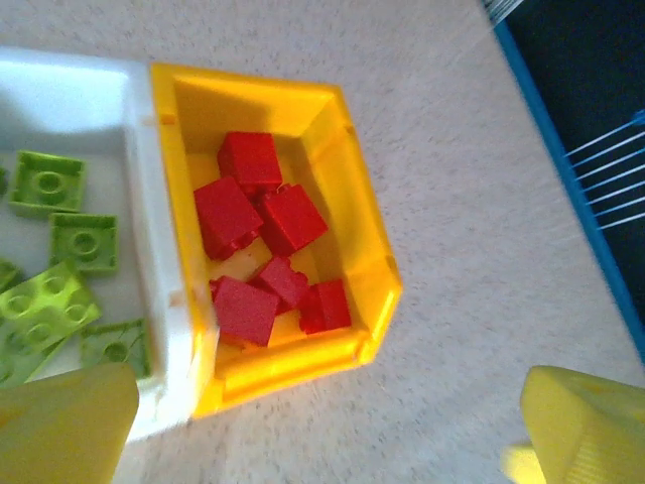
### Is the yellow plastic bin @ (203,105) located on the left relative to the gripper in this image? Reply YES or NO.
YES.

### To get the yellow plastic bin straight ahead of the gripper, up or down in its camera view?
Up.

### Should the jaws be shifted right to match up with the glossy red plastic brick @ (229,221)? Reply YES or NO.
NO.

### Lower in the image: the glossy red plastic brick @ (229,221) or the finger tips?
The finger tips.

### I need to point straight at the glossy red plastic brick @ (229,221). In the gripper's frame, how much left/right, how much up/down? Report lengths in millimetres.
61 millimetres to the left / 25 millimetres down.

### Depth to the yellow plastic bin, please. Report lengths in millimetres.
227 millimetres.

